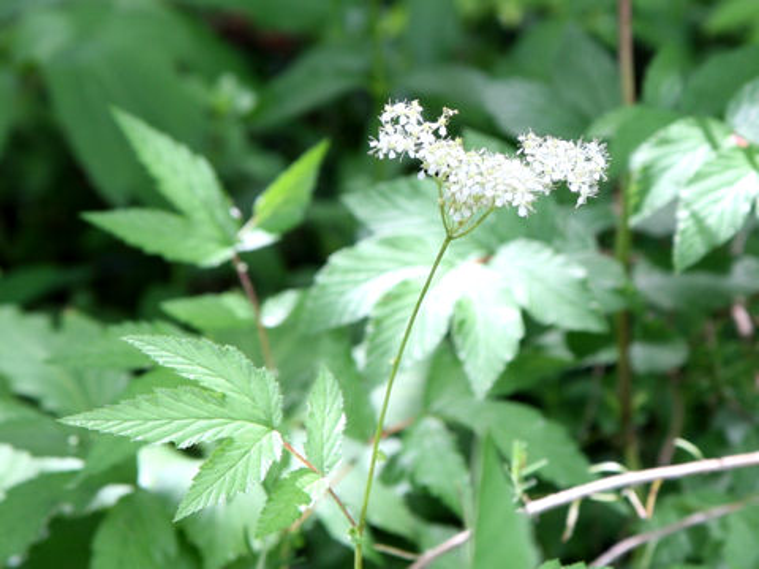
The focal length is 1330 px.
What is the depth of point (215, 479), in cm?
43.2
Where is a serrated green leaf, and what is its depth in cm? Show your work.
Location: (173, 418)
Edges: (62, 419), (269, 429)
Size in the image = sqrt((269 - 62)^2 + (429 - 419)^2) = 207 px
True size ≈ 6.8 cm
Distance from the camera = focal length * true size / size in the image = 1330 * 6.8 / 207 = 43.7 cm
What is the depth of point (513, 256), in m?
0.573
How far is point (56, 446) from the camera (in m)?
0.586
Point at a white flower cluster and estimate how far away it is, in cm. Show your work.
Location: (484, 165)
Edges: (370, 139), (604, 177)
Size in the image = sqrt((604 - 370)^2 + (177 - 139)^2) = 237 px
True size ≈ 7.8 cm
Distance from the camera = focal length * true size / size in the image = 1330 * 7.8 / 237 = 43.8 cm
